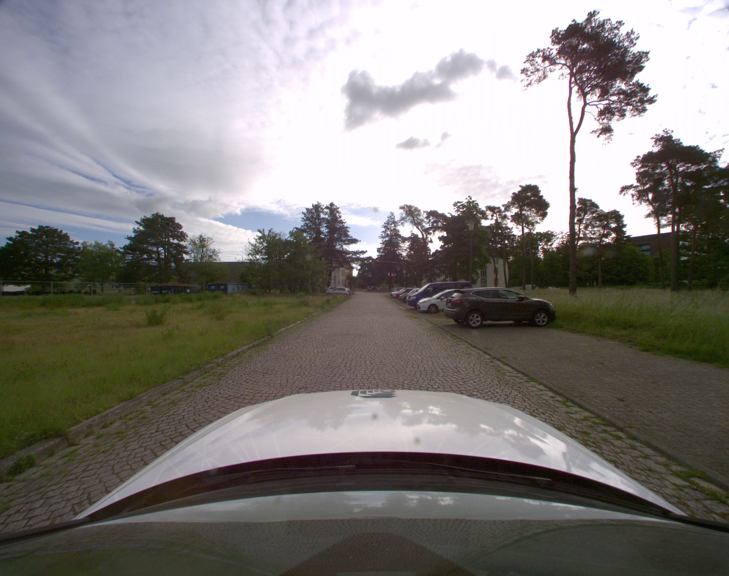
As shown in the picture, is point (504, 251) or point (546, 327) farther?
point (504, 251)

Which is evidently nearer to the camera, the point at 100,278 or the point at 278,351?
the point at 278,351

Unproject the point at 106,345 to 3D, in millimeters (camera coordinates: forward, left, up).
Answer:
(6996, 6742, -1496)

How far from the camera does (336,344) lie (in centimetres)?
752

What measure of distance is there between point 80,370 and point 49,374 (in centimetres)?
38

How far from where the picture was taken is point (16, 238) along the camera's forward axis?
62990mm

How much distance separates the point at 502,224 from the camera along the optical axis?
64.6m

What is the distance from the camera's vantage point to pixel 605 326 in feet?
28.8

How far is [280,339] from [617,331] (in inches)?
406

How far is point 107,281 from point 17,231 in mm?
23942

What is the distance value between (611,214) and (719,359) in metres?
69.9

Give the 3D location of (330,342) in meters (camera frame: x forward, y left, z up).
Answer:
(7.76, 1.12, -1.58)

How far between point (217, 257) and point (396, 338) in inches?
2847

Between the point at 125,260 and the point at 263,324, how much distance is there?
81684 mm

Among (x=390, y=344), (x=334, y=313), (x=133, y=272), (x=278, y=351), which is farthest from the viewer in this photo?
(x=133, y=272)

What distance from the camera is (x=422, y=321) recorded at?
1289 cm

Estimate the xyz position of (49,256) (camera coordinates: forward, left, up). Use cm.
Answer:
(6436, 7546, 693)

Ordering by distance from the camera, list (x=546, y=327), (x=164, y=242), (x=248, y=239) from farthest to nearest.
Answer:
(x=164, y=242), (x=248, y=239), (x=546, y=327)

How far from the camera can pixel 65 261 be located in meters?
65.5

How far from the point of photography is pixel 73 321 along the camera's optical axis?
1234cm

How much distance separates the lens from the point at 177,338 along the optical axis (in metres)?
7.89

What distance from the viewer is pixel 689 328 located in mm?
6744

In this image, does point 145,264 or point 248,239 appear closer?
point 248,239
